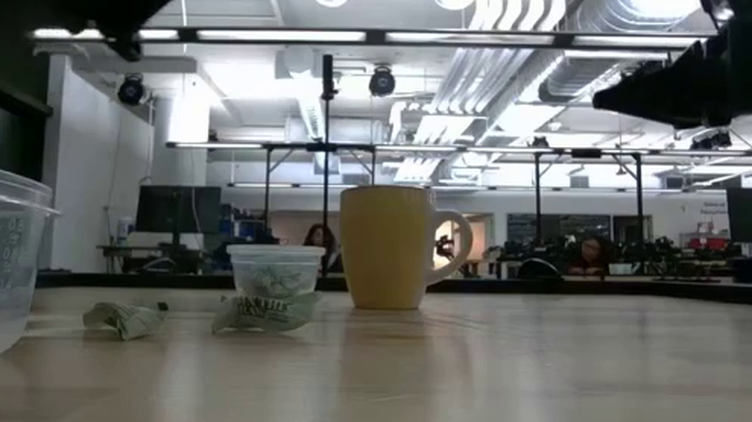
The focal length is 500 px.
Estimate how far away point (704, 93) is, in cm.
36.7
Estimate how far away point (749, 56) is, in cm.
31.4
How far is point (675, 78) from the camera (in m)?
0.391
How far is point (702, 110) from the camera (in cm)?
36.8
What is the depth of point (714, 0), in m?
0.395
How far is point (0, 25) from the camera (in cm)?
38.3
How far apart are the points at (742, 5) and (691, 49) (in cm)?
4.7
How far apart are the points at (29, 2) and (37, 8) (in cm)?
0.6
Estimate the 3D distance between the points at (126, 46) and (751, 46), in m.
0.474
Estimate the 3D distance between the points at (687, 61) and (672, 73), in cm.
1.2
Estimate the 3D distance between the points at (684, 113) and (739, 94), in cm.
6.6
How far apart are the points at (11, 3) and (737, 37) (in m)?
0.504
